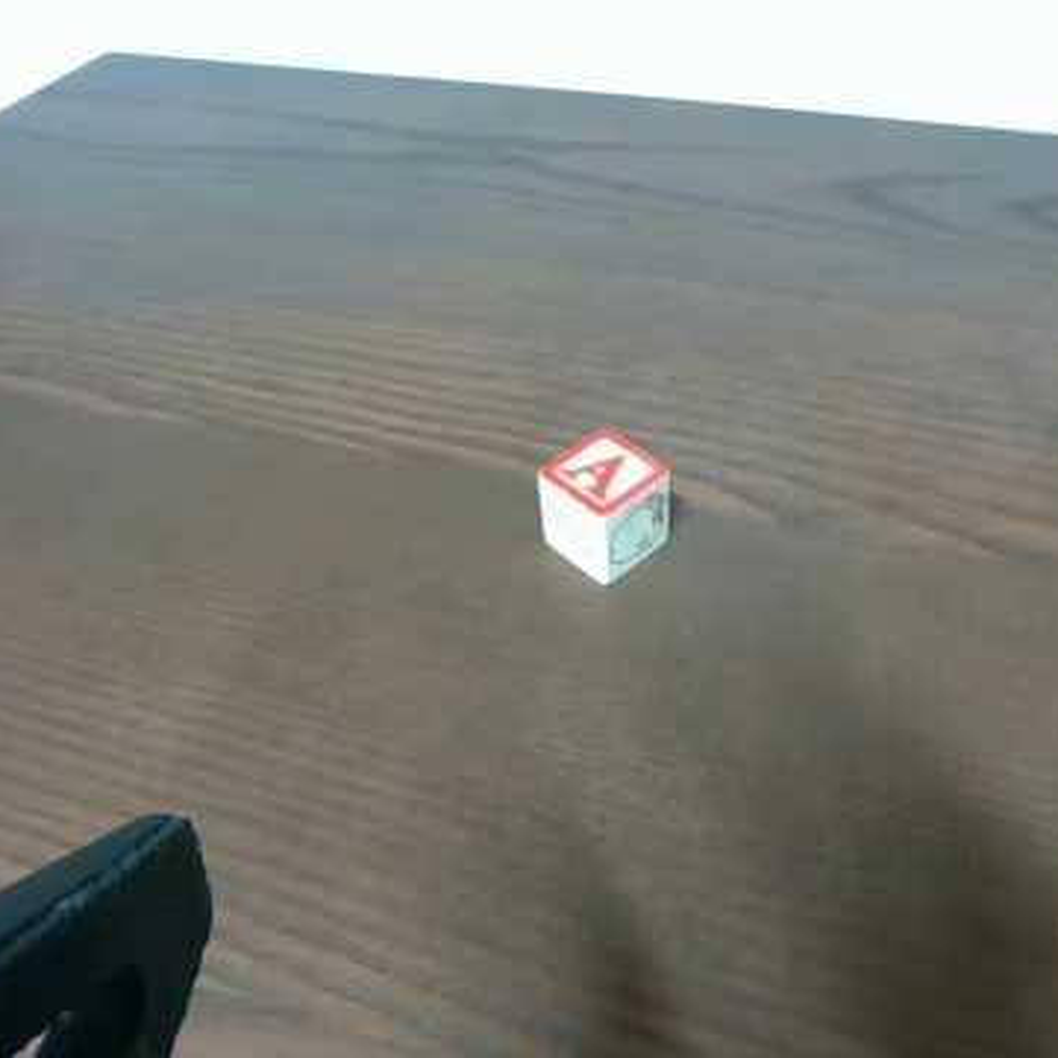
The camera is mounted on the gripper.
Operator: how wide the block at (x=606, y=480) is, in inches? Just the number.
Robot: 1.6
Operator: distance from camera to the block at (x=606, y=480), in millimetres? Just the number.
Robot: 288
